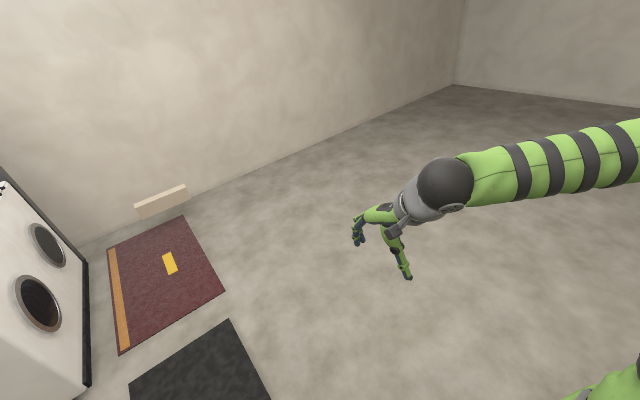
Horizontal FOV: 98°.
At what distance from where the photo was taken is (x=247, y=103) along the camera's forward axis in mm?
3350

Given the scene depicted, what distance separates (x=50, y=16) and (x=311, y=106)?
263.9 centimetres

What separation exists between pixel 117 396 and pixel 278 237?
150.9 centimetres

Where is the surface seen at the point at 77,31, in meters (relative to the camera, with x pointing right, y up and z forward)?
(-1.983, 1.378, 2.273)

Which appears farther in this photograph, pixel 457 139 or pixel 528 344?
pixel 457 139

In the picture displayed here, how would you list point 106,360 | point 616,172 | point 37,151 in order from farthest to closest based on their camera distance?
point 37,151
point 106,360
point 616,172

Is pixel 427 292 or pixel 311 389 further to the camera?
pixel 427 292

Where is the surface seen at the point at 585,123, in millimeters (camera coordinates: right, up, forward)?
(3486, 1004, 3648)

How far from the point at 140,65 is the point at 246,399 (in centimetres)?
289.0

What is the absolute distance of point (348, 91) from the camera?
13.740ft

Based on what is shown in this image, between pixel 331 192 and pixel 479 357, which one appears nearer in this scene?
pixel 479 357

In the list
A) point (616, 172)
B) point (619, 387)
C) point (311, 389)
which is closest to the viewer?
point (616, 172)

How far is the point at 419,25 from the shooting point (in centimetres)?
449.8

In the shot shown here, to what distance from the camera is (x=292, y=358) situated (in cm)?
171.7

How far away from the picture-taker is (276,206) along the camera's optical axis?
3.034 m

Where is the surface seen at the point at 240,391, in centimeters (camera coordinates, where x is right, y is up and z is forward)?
(-45.4, -109.4, 158.7)

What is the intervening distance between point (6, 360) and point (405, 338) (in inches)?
83.43

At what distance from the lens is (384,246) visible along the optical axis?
2.363 metres

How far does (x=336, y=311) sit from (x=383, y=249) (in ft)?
2.244

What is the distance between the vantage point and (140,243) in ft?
9.185

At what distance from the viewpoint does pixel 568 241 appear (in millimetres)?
2161

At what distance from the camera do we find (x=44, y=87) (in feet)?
7.519

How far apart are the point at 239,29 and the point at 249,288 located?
2.657 m
